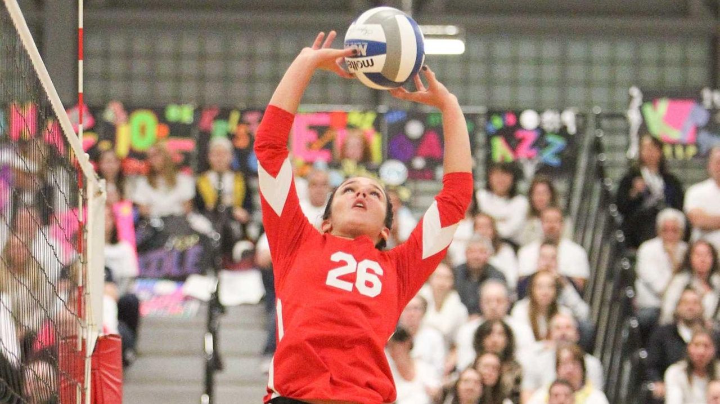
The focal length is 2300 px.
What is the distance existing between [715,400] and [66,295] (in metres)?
5.91

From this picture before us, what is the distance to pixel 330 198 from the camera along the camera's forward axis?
937 cm

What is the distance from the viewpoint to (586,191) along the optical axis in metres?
23.5

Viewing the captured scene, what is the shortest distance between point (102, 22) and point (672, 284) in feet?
39.8

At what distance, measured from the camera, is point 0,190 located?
1611 cm

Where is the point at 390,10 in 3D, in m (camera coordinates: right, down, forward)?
(0.13, -0.81, 9.74)

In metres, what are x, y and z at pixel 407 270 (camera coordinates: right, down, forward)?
(0.18, 0.27, 8.90)

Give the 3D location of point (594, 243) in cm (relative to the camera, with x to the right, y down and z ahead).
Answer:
(226, 40, 2216)

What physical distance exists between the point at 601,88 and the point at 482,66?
1.58m

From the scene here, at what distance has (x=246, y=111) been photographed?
77.0ft

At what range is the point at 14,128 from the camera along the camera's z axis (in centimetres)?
1761

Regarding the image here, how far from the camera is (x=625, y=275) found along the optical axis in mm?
19422

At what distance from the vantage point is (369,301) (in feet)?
27.6

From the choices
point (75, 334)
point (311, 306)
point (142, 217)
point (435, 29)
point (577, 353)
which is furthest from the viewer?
point (435, 29)

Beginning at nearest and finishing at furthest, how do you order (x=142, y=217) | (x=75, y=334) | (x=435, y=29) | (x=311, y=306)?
(x=311, y=306), (x=75, y=334), (x=142, y=217), (x=435, y=29)

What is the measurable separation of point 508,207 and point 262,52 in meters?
9.32

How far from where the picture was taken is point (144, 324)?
772 inches

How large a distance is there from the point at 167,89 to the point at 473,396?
14462mm

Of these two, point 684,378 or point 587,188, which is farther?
point 587,188

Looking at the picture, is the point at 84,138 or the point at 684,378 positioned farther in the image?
the point at 84,138

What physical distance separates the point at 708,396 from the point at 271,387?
28.8 feet

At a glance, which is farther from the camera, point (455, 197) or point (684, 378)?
point (684, 378)

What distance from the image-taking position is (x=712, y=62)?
29906 mm
